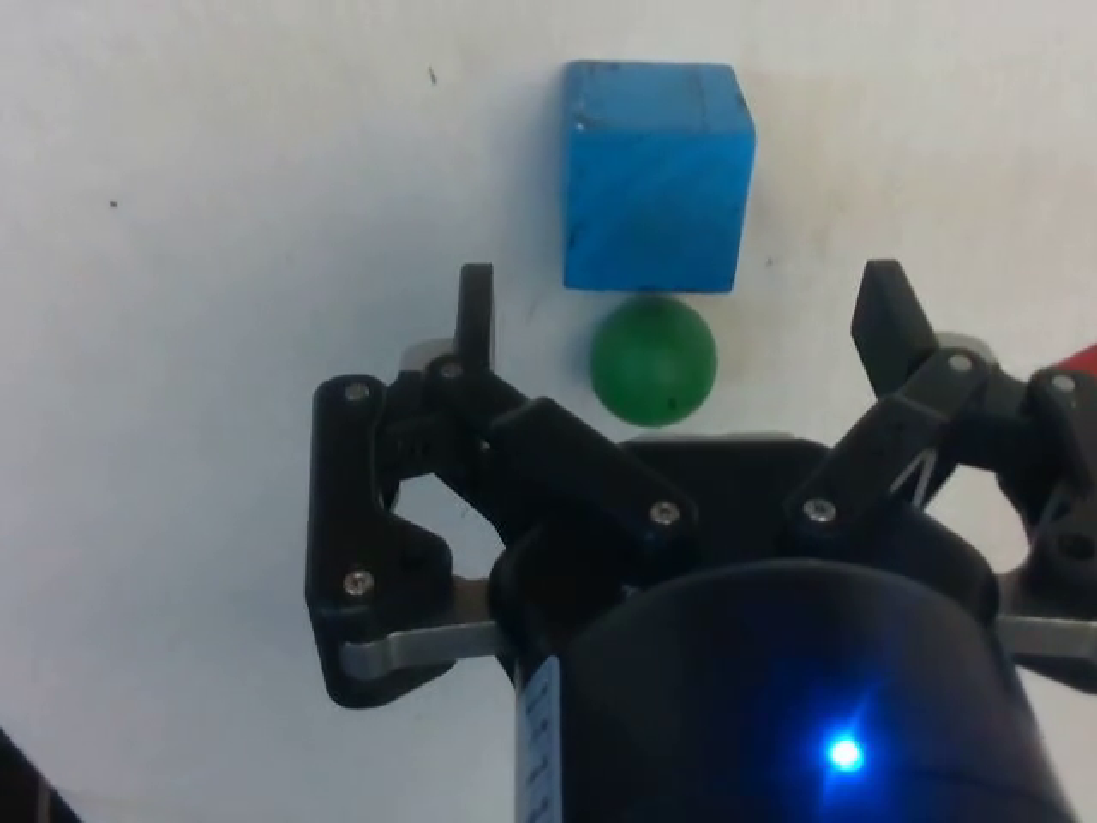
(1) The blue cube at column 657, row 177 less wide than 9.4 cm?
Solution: Yes.
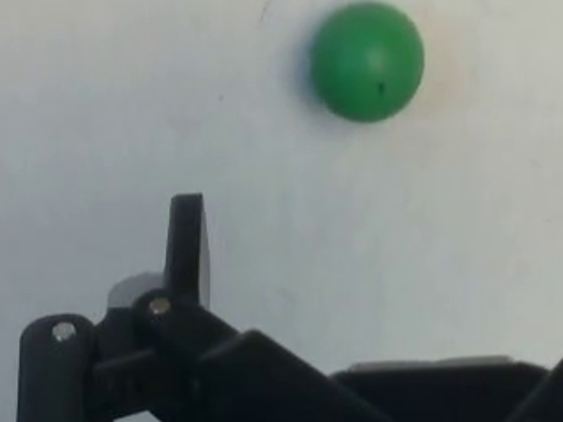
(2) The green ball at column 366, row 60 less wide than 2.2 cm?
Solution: No.
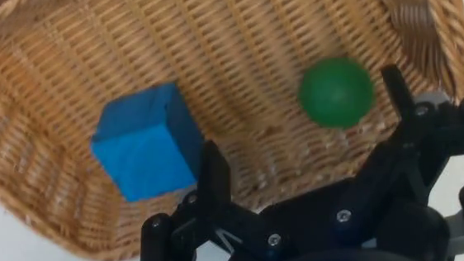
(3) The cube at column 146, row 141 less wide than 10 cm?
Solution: Yes.
